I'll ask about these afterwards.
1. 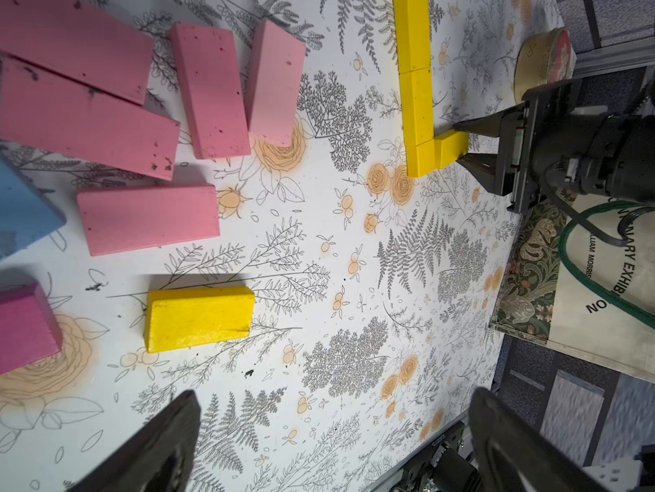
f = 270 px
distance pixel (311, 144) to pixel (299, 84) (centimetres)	4.1
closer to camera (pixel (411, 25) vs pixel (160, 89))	pixel (160, 89)
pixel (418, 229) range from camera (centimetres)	32.4
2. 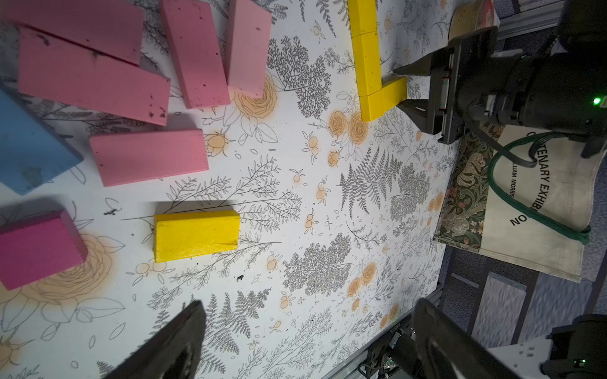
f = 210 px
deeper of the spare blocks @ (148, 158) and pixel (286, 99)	pixel (286, 99)
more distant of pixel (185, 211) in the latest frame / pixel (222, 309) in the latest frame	pixel (222, 309) in the latest frame
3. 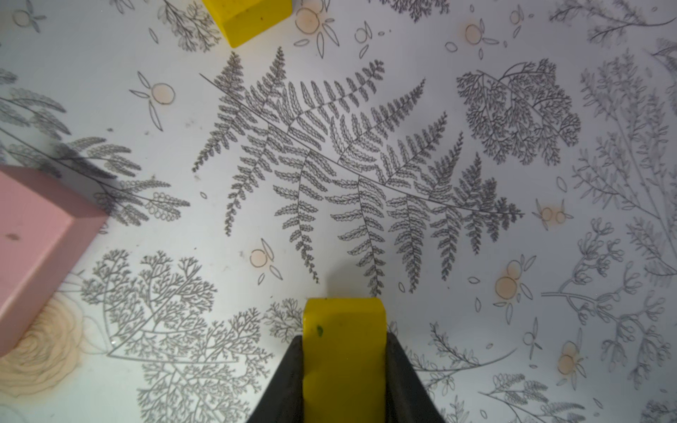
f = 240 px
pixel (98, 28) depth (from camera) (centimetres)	9.3
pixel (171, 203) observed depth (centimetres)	9.8
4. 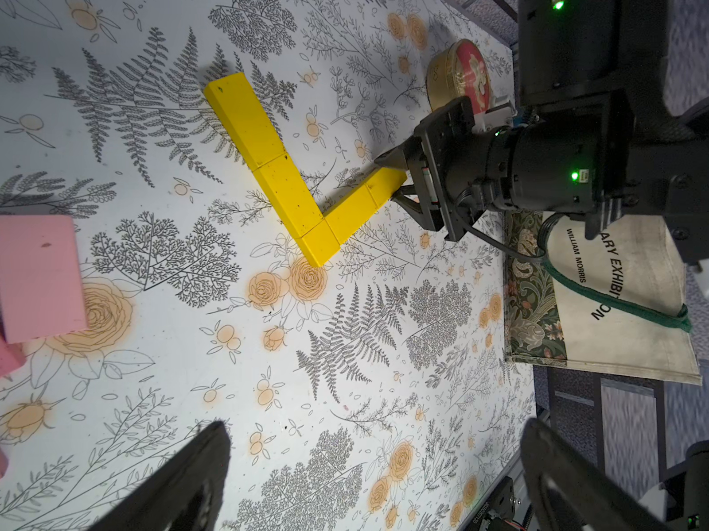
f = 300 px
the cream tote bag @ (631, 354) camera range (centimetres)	39.6
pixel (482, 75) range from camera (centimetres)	39.6
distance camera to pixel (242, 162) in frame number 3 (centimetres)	10.2
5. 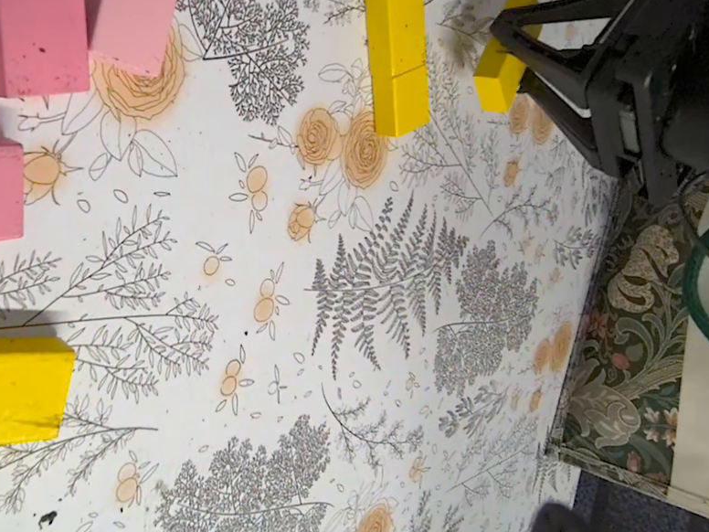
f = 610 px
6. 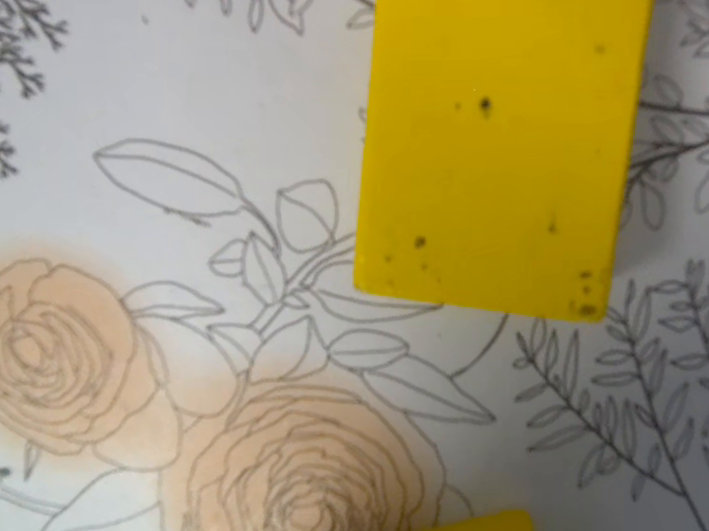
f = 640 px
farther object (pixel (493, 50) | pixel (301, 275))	pixel (301, 275)
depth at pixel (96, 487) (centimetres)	10.5
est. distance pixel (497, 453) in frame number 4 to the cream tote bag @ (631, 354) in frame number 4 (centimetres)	25.6
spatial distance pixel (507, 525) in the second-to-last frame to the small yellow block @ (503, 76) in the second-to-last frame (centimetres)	40.9
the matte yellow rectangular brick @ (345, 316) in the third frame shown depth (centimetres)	8.0
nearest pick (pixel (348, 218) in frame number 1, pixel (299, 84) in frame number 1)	pixel (299, 84) in frame number 1
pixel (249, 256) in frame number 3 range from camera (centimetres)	10.4
